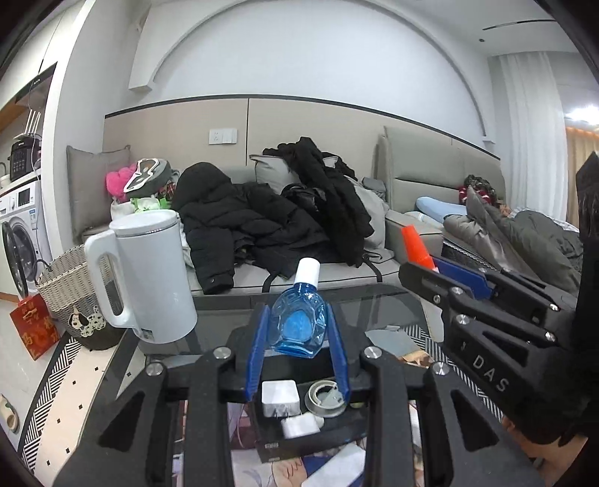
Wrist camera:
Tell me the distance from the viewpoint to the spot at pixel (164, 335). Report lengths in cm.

34.2 cm

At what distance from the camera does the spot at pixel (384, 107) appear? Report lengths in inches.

53.2 in

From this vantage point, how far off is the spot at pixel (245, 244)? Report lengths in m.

0.845 m

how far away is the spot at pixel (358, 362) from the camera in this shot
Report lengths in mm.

70 mm

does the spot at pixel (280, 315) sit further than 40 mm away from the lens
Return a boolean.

True

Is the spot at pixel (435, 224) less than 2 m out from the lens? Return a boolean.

True

